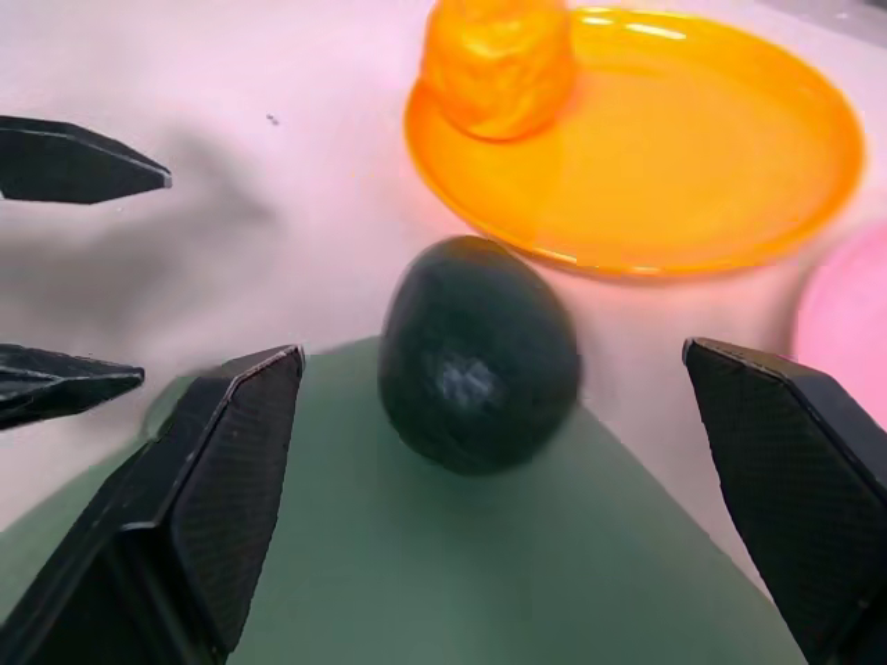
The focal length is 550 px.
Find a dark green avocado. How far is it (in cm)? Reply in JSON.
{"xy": [477, 355], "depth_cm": 13.8}
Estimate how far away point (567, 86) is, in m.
0.266
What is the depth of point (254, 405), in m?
0.077
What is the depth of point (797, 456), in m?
0.069
